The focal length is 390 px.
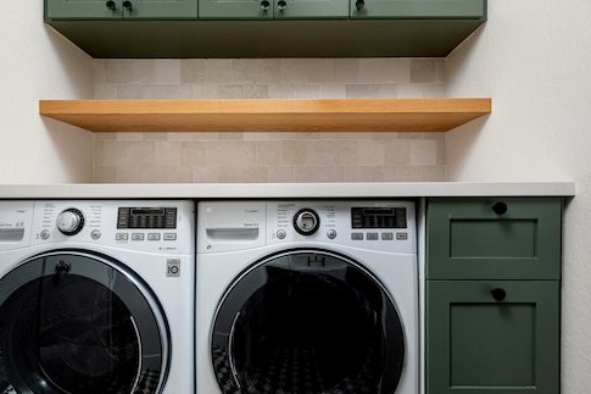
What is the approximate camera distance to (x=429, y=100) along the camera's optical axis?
63.7 inches

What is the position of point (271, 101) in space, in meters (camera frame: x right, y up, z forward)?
(-0.10, 0.39, 1.58)

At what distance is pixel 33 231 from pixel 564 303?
1.60m

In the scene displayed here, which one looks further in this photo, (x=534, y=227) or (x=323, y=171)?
(x=323, y=171)

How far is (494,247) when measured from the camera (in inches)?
46.9

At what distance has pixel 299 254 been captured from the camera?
3.79ft

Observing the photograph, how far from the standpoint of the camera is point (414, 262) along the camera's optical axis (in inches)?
47.2

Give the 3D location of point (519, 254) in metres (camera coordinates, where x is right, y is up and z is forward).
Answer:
(0.67, -0.17, 1.19)

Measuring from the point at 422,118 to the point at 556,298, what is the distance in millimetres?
866

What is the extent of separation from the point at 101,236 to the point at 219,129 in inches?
35.5

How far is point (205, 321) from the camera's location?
1.16 m

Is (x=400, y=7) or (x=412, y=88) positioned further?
(x=412, y=88)

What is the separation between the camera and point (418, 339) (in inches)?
47.3

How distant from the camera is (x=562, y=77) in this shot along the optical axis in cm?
119

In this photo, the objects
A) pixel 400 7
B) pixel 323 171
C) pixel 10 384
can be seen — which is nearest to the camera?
pixel 10 384

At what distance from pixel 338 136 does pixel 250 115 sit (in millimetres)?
525

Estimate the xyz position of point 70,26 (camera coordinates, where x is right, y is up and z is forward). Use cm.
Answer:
(-92, 69, 154)

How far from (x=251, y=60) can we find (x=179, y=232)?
43.9 inches

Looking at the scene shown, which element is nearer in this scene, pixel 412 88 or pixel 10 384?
pixel 10 384

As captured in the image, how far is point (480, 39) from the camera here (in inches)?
64.8

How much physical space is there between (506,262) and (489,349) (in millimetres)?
266

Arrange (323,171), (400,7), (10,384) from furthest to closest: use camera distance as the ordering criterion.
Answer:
(323,171) → (400,7) → (10,384)

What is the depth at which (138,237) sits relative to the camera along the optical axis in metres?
1.14
